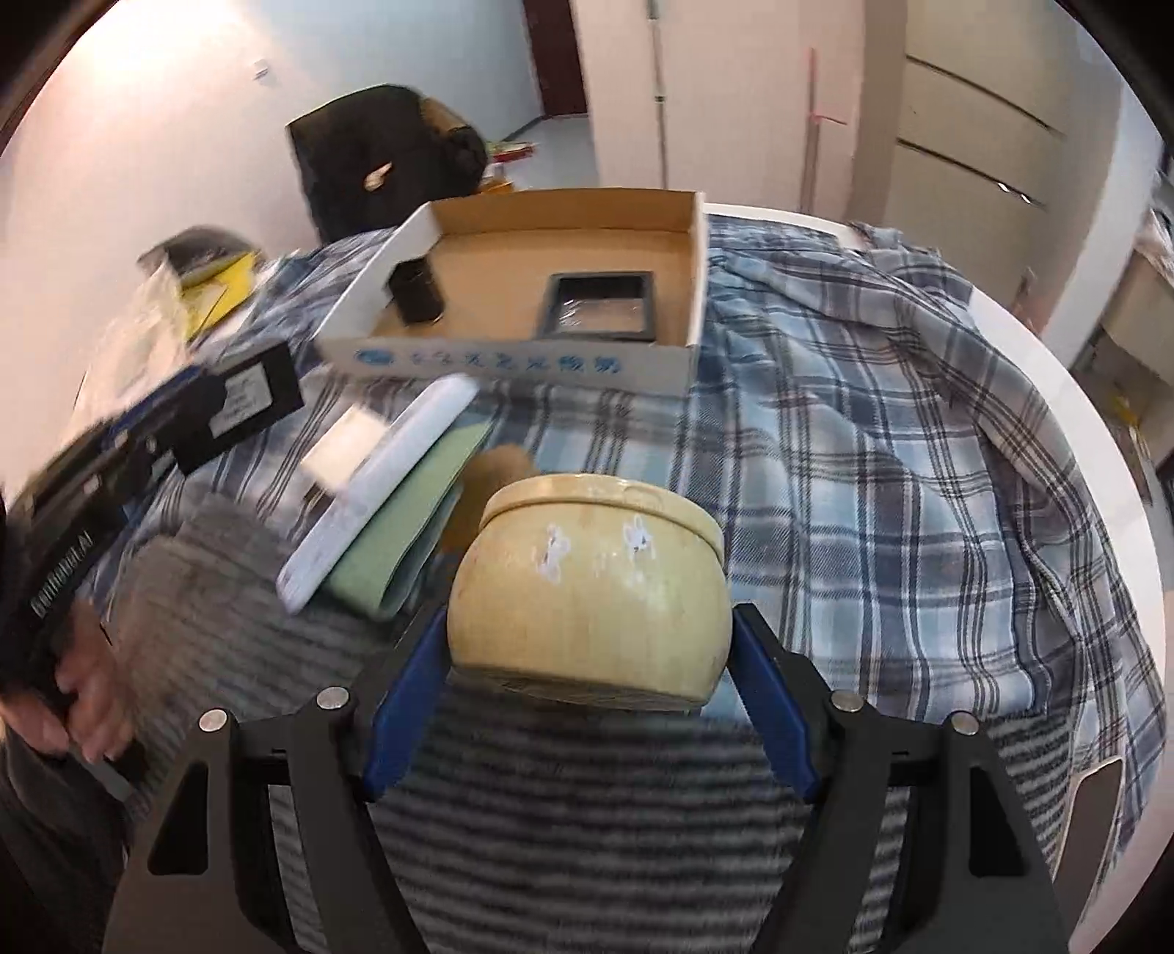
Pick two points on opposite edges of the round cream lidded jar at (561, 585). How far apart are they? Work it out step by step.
True span ≈ 6.5 cm
Edges: (458, 568), (732, 613)
Apparent span = √((732 - 458)² + (613 - 568)²) = 278 px
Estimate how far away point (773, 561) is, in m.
0.181
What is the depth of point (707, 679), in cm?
9.2
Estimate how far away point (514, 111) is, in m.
2.761
